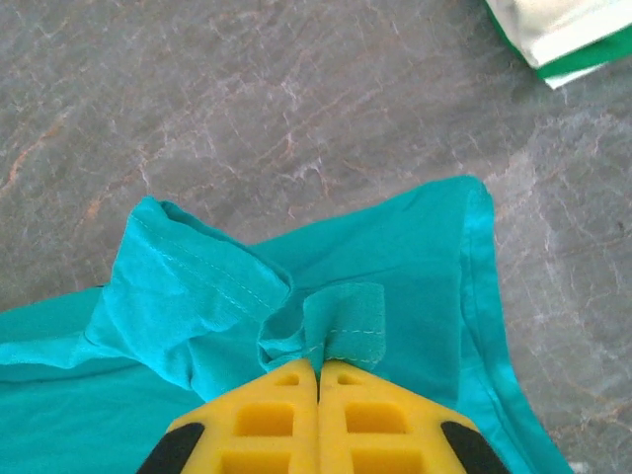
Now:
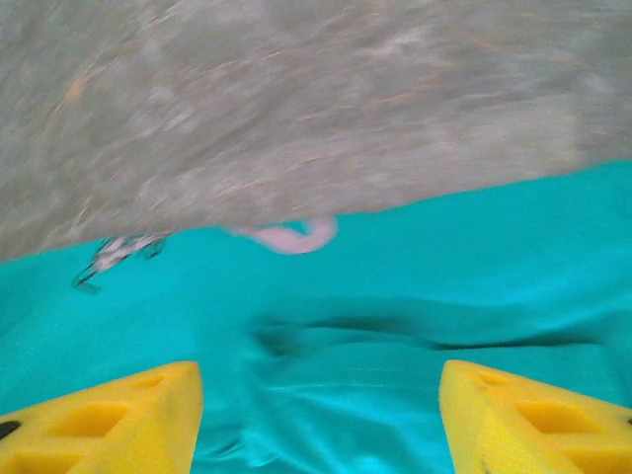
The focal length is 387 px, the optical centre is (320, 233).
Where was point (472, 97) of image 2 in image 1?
[354, 203]
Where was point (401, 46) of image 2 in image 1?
[307, 172]
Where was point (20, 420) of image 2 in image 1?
on the gripper
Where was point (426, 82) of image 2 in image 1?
[324, 195]
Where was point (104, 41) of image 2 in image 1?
[113, 175]
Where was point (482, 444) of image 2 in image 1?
on the gripper
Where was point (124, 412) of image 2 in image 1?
on the gripper
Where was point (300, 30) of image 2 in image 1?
[242, 163]
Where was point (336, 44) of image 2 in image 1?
[266, 172]
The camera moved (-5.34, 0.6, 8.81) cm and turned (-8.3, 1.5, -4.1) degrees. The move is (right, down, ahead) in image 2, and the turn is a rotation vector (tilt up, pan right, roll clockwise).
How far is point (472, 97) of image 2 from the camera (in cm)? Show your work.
Match in image 1: (354, 203)
Lens distortion: small
With the camera's turn undone = (354, 203) rotated by (8.3, -1.5, 4.1) degrees = (349, 148)
Disparity in x = 349 − 472 = -123 px
Pixels from centre = 349 − 320 = 29 px
Depth = (focal length × move right − pixels from centre × move ahead) ÷ disparity = (387 × (-5.34) − 29 × 8.81) ÷ (-123) = (-2066.58 − 255.49) ÷ (-123) = -2322.07 ÷ (-123) = 18.9 cm
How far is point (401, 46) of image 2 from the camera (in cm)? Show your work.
Match in image 1: (307, 172)
Lens distortion: small
With the camera's turn undone = (307, 172) rotated by (8.3, -1.5, 4.1) degrees = (303, 112)
Disparity in x = 303 − 401 = -98 px
Pixels from centre = 303 − 320 = -17 px
Depth = (focal length × move right − pixels from centre × move ahead) ÷ disparity = (387 × (-5.34) − (-17) × 8.81) ÷ (-98) = (-2066.58 − (-149.77)) ÷ (-98) = -1916.81 ÷ (-98) = 19.6 cm
